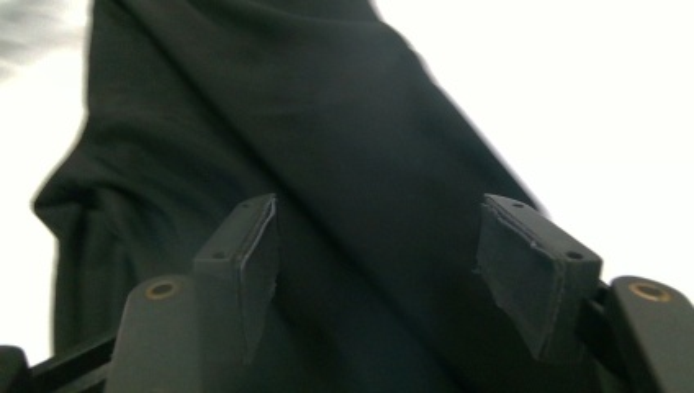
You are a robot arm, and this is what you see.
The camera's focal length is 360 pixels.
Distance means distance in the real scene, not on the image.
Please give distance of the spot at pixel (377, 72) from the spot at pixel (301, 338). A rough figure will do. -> 13 cm
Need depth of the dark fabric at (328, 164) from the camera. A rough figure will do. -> 16 cm
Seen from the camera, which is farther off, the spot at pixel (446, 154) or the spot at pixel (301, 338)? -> The spot at pixel (446, 154)
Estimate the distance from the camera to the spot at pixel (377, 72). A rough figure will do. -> 18 cm
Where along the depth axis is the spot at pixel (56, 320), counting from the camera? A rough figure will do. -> 13 cm
